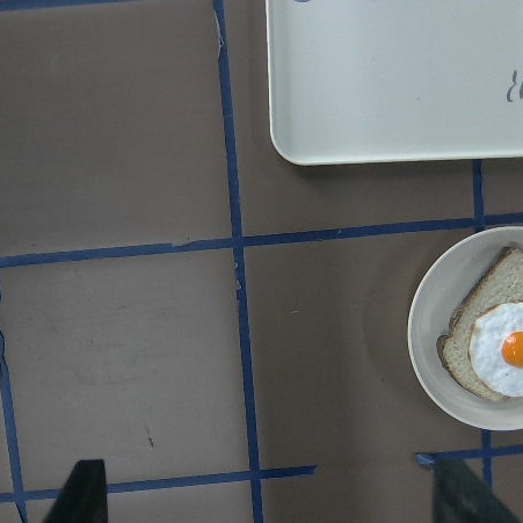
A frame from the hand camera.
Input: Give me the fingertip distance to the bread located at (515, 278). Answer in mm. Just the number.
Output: 448
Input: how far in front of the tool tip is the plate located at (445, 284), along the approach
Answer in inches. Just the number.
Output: 14.7
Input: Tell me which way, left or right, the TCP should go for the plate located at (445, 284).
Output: right
